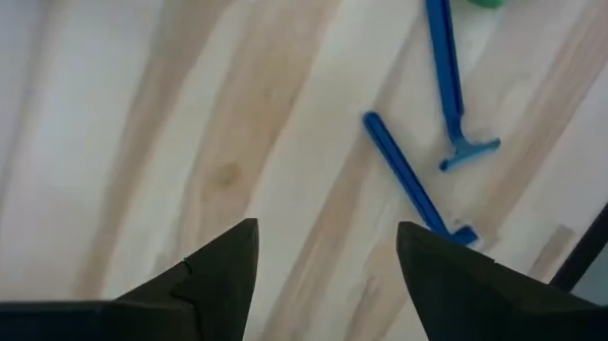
Depth of the surface at (215, 20) from the viewer? Estimated at 18.3 cm.
From the surface at (309, 257), how far is the surface at (310, 24)? The distance is about 14.9 cm.
For this image, is the surface at (342, 167) less than 33 cm away from the camera? Reply YES or NO. YES
